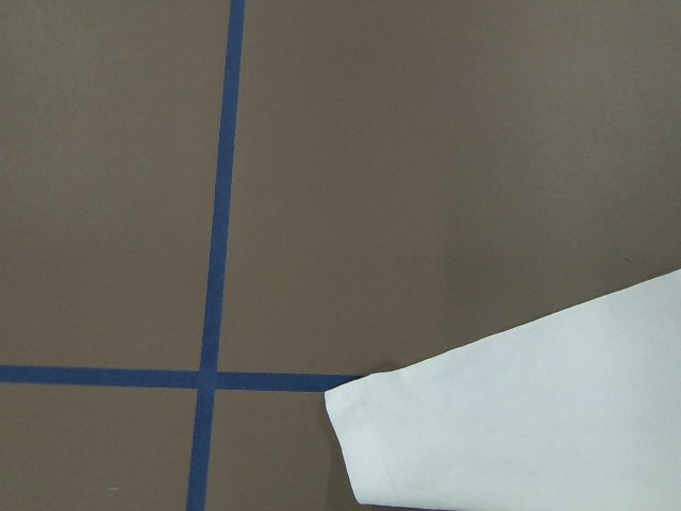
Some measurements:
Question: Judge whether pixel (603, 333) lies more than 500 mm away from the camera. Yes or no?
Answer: no

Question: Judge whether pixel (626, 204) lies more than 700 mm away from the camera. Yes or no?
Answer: no

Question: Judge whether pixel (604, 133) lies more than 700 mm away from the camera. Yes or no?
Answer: no

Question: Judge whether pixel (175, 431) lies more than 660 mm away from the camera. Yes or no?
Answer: no

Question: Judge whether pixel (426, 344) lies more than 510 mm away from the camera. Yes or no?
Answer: no

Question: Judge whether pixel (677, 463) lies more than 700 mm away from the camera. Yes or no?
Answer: no

